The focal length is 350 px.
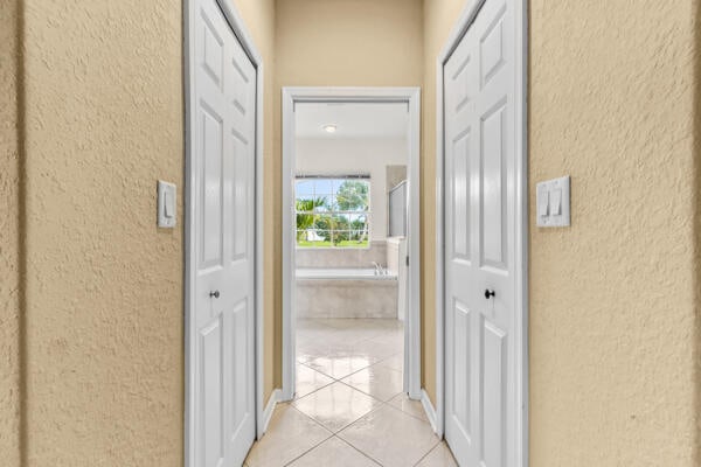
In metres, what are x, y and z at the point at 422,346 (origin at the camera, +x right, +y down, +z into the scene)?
(0.43, 0.67, 2.10)

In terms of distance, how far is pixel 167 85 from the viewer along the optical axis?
927mm

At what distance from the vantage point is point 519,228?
39.4 inches

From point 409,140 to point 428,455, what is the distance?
5.42 feet

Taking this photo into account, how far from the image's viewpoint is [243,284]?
1.57 meters

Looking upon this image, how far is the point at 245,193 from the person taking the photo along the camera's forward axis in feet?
5.26

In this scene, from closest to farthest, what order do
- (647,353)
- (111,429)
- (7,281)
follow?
(7,281) → (647,353) → (111,429)

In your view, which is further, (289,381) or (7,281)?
(289,381)

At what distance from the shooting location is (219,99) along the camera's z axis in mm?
1276

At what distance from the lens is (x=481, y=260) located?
1312mm

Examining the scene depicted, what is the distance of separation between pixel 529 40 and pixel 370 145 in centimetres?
418

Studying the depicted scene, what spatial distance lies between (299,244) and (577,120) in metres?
4.53

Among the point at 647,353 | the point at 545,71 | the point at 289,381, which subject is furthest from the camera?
the point at 289,381

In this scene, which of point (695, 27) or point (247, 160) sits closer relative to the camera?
point (695, 27)

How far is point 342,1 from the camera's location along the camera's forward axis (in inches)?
83.7

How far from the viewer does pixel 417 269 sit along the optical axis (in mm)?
2068

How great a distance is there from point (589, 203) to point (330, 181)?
4.51 m

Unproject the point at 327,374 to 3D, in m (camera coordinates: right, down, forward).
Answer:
(-0.16, 0.99, 2.50)

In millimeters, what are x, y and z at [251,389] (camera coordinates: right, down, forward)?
(-468, 740, 1680)

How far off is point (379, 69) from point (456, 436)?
1977 millimetres

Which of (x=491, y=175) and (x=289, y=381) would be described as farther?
(x=289, y=381)

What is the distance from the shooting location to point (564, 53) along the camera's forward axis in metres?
0.81

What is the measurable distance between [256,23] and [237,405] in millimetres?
1761
